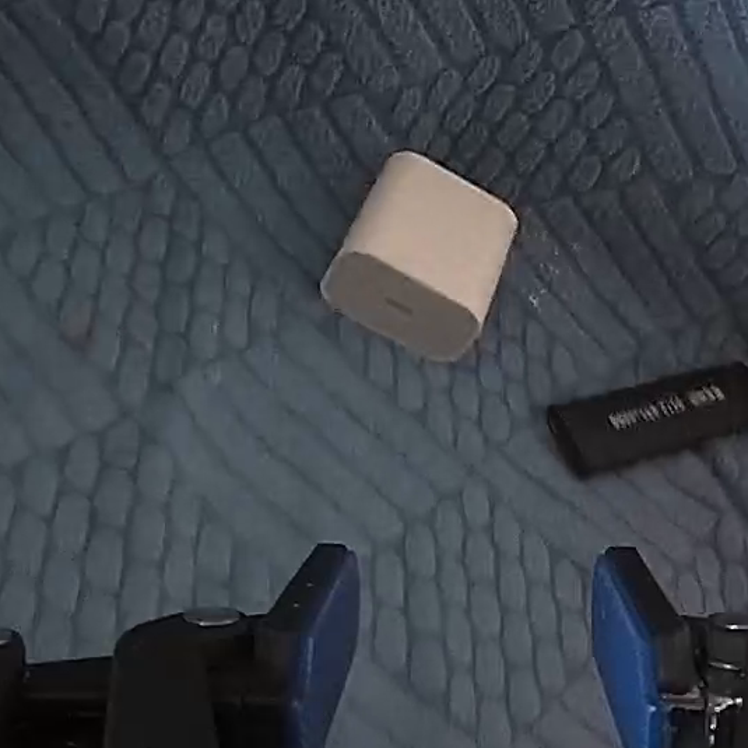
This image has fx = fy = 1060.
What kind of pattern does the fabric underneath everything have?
It has a quilted-looking pattern of raised ovals and long parallel bars.
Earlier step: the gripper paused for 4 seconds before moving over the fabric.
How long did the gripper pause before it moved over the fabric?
4 seconds
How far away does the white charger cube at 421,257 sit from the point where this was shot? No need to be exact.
about 11 inches
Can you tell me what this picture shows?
A gripper with blue-padded jaws is open over a textured blue fabric, where a white rounded cube and a black object with pale lettering are lying.
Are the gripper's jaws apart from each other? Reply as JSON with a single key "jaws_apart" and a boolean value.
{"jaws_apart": true}
